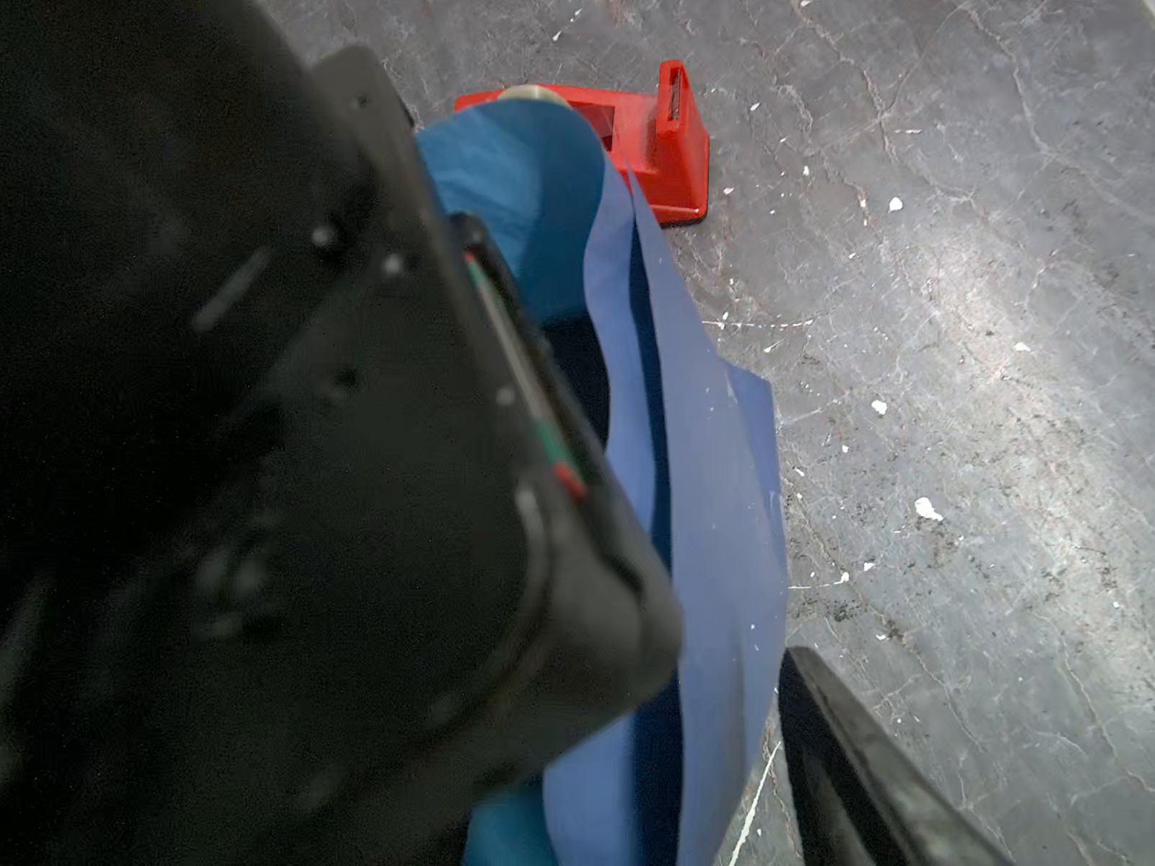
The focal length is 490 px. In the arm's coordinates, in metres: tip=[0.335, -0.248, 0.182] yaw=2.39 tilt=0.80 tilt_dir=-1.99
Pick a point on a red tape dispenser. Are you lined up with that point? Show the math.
Red tape dispenser: at (654, 149)
Going straight down, the gripper lands at: (736, 608)
Offset right in the image ≈ -0.026 m
Offset up in the image ≈ 0.228 m
Image right, in the arm's axes = (cos(yaw), sin(yaw)) = (cos(2.39), sin(2.39)) = (-0.731, 0.683)
Image up, in the arm's axes = (-sin(yaw), cos(yaw)) = (-0.683, -0.731)
Move = offset right · image right + offset up · image up = -0.026 · (-0.731, 0.683) + 0.228 · (-0.683, -0.731) = (-0.137, -0.184) m
Goal = tip + move = (0.335, -0.248) + (-0.137, -0.184) = (0.198, -0.432) m
Distance to move = √((-0.137)² + (-0.184)²) = 0.229 m
Lined up (within 0.02 m)? 0.229 ≥ 0.02, so no
